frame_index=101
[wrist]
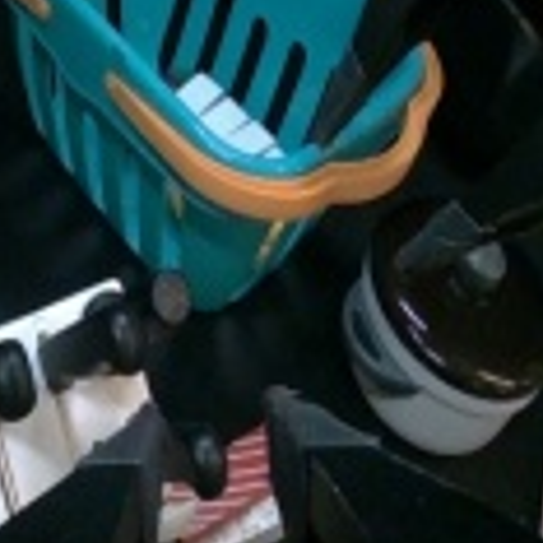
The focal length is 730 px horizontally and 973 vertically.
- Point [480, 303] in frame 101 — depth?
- 421 millimetres
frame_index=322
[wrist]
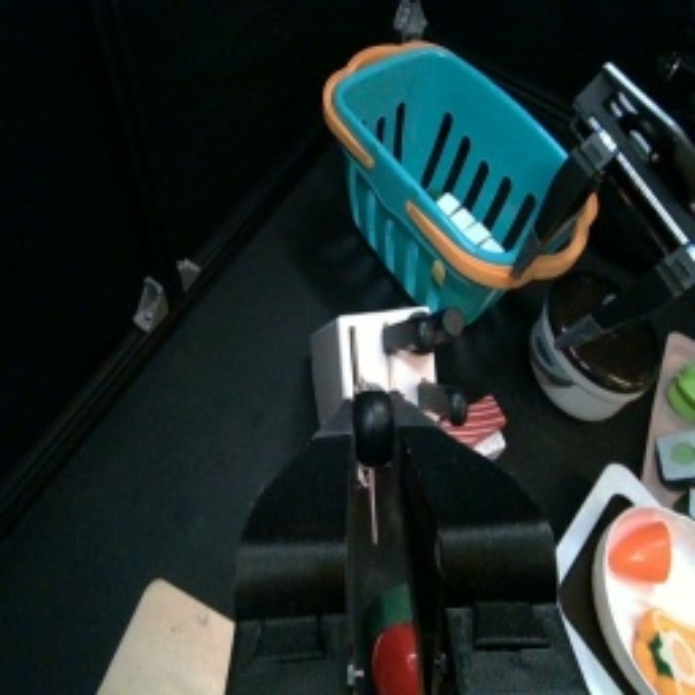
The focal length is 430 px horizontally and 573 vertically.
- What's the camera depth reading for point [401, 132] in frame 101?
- 392 millimetres
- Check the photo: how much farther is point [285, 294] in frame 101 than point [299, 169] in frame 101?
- 130 millimetres
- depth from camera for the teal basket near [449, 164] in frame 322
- 523 millimetres
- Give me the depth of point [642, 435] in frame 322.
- 442 millimetres
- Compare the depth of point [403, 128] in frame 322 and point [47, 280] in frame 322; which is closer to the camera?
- point [47, 280] in frame 322
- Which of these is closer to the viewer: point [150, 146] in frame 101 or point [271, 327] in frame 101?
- point [150, 146] in frame 101
